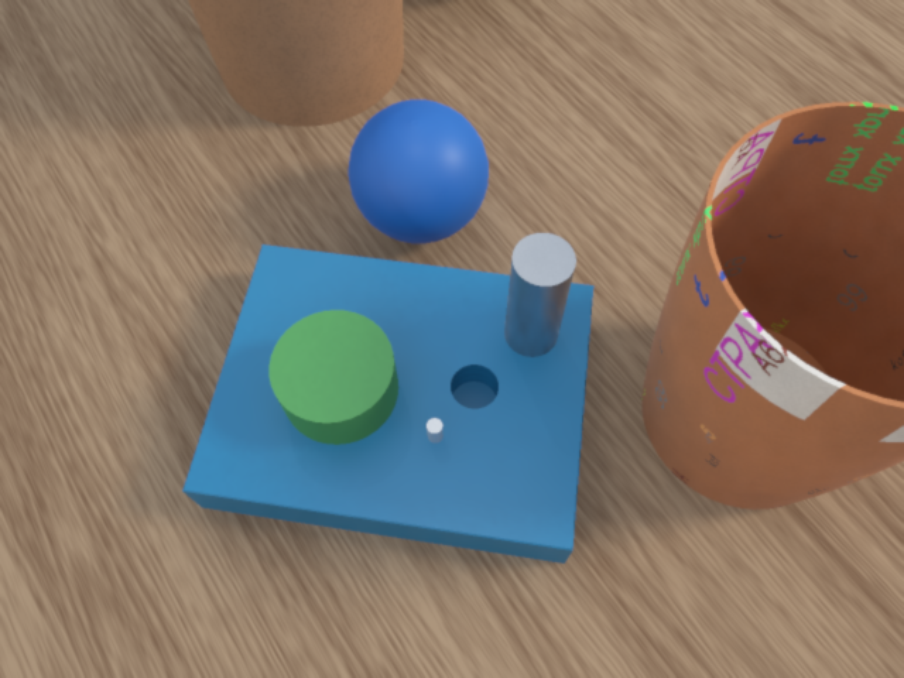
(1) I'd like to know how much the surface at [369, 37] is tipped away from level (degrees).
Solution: Roughly 88 deg
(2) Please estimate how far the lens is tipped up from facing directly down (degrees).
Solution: Roughly 27 deg
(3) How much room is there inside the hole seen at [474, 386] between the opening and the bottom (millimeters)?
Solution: Roughly 15 millimeters
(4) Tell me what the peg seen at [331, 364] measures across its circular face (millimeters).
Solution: Roughly 42 millimeters
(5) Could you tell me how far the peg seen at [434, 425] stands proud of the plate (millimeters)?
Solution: Roughly 10 millimeters
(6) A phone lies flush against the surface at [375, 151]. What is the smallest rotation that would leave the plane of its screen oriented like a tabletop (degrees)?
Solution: Roughly 38 deg
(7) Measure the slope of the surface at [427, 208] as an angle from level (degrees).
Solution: Roughly 68 deg
